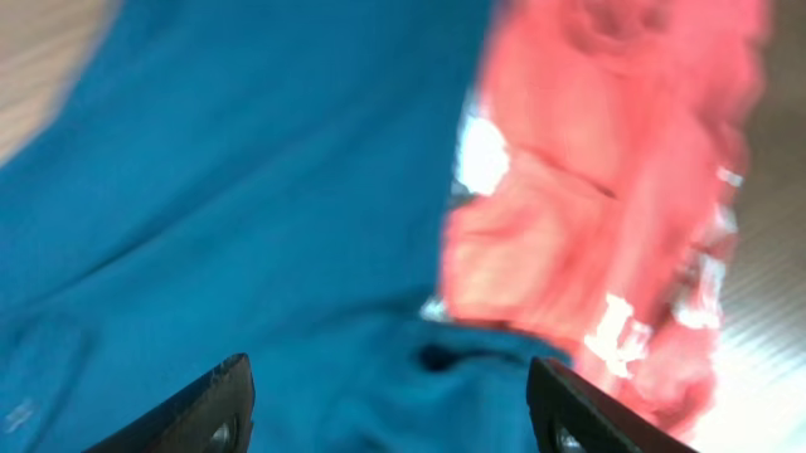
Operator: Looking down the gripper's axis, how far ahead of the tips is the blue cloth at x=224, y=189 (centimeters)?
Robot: 21.9
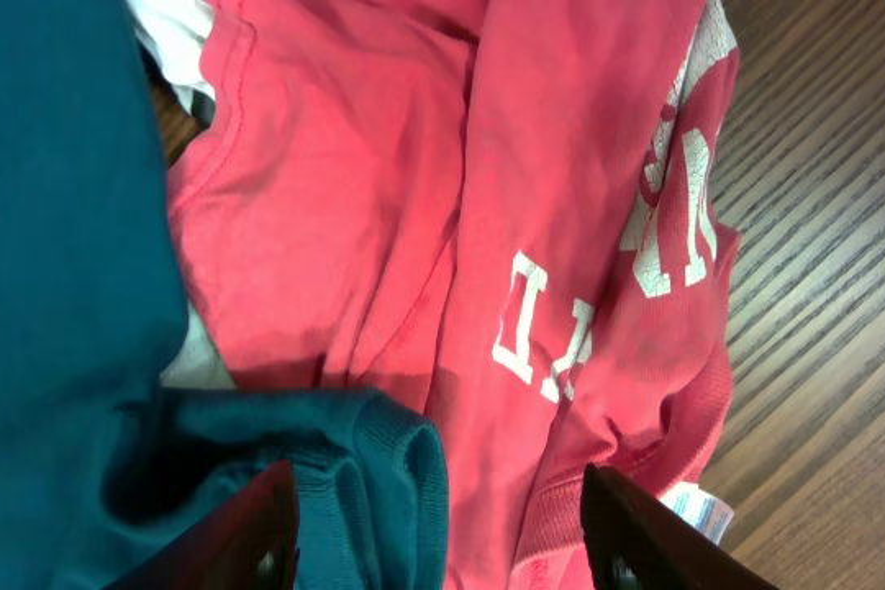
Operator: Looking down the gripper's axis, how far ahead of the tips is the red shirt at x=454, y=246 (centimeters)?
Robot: 9.4
